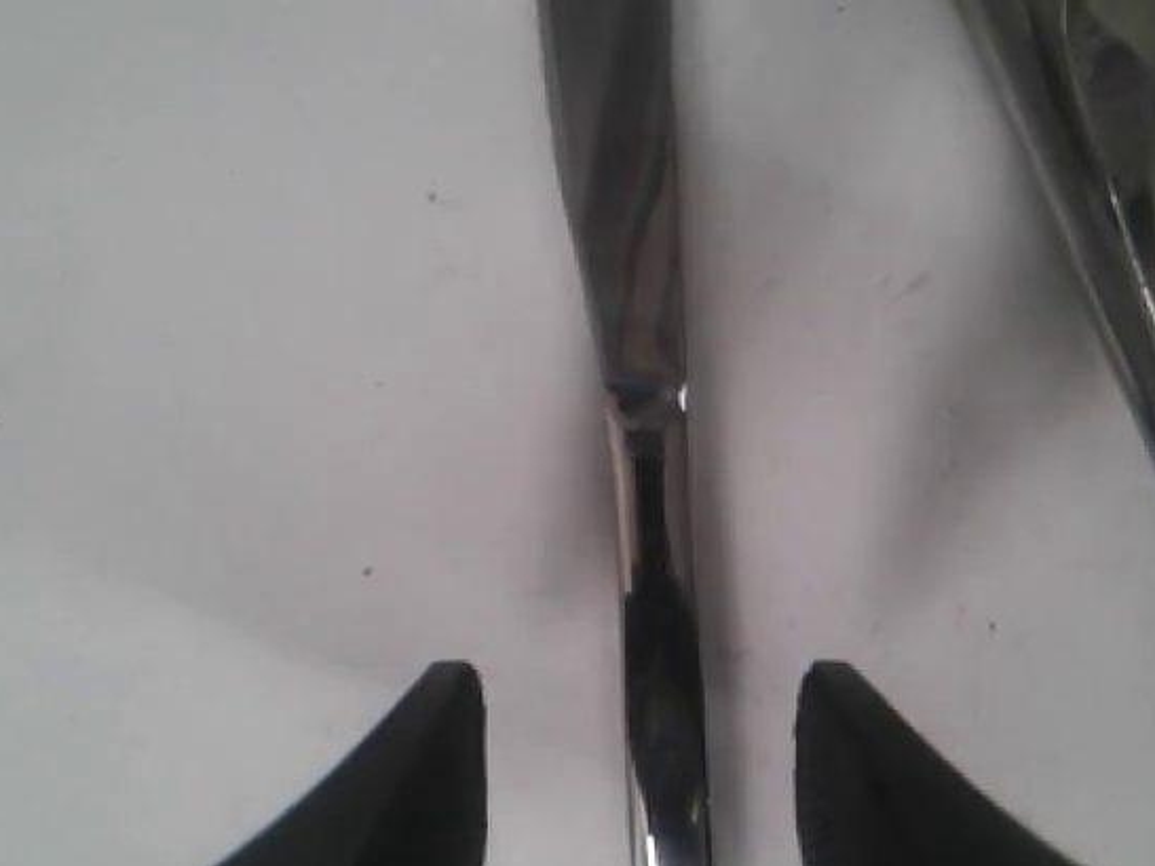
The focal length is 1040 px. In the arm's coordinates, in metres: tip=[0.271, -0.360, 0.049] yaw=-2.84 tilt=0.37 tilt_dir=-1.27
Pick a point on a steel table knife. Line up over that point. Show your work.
Steel table knife: at (604, 47)
Spot straight below the gripper: (641, 705)
Error right in the image ≈ -0.005 m
Error up in the image ≈ 0.085 m
Image right, in the arm's axes = (cos(yaw), sin(yaw)) = (cos(-2.84), sin(-2.84)) = (-0.955, -0.297)
Image up, in the arm's axes = (-sin(yaw), cos(yaw)) = (0.297, -0.955)
Move = error right × image right + error up × image up = -0.005 × (-0.955, -0.297) + 0.085 × (0.297, -0.955) = (0.030, -0.080) m
New position = tip + move = (0.271, -0.360) + (0.030, -0.080) = (0.301, -0.440) m
Length of the move = √(0.030² + (-0.080)²) = 0.085 m
Lined up to begin with (within 0.02 m)? 0.085 ≥ 0.02, so no
